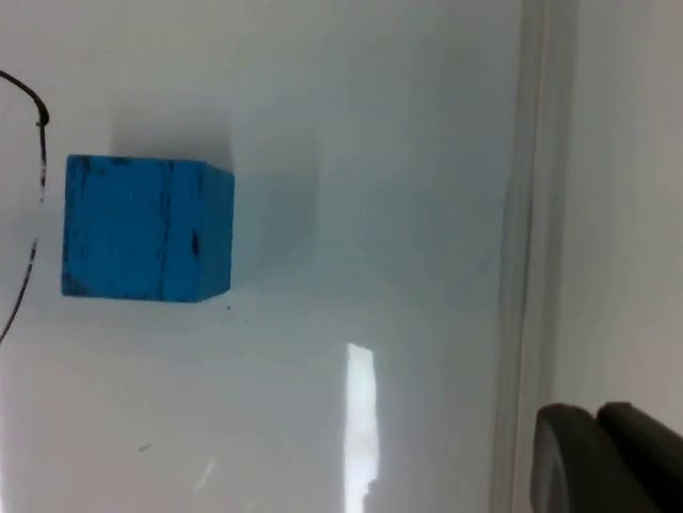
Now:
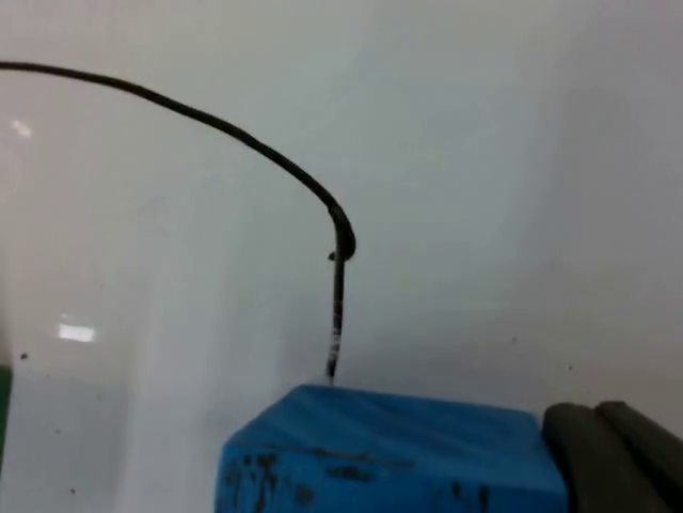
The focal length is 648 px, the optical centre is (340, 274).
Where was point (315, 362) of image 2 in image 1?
[38, 179]
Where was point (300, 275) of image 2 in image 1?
[25, 134]
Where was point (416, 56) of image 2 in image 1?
[72, 14]
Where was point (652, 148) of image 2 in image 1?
[187, 54]
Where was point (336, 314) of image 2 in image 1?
[45, 153]
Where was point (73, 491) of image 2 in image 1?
out of view
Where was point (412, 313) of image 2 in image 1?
[84, 148]
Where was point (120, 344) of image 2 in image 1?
out of view
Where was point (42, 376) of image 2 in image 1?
out of view
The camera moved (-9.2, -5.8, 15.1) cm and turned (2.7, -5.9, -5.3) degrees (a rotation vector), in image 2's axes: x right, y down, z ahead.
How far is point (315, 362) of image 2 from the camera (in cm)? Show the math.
Match in image 1: (38, 179)
Lens distortion: small
With the camera's turn undone = (38, 179) rotated by (-2.7, 5.9, 5.3) degrees = (125, 190)
Parallax in x = 125 − 315 = -190 px
Pixels from centre = 125 − 340 = -215 px
Depth = (focal length × move right − pixels from centre × move ahead) / parallax = (648 × (-9.2) − (-215) × 15.1) / (-190) = (-5961.6 − (-3246.5)) / (-190) = -2715.1 / (-190) = 14.3 cm
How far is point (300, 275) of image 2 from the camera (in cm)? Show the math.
Match in image 1: (25, 134)
Lens distortion: small
With the camera's turn undone = (25, 134) rotated by (-2.7, 5.9, 5.3) degrees = (118, 147)
Parallax in x = 118 − 300 = -182 px
Pixels from centre = 118 − 340 = -222 px
Depth = (focal length × move right − pixels from centre × move ahead) / parallax = (648 × (-9.2) − (-222) × 15.1) / (-182) = (-5961.6 − (-3352.2)) / (-182) = -2609.4 / (-182) = 14.3 cm
